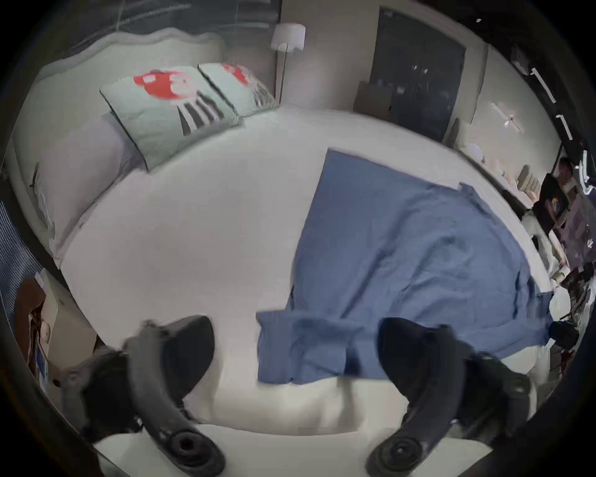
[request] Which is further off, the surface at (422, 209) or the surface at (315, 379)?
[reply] The surface at (422, 209) is the more distant one.
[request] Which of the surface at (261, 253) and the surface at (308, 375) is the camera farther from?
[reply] The surface at (261, 253) is the more distant one.
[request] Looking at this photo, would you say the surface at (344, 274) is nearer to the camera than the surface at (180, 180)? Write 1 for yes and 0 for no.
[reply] 1
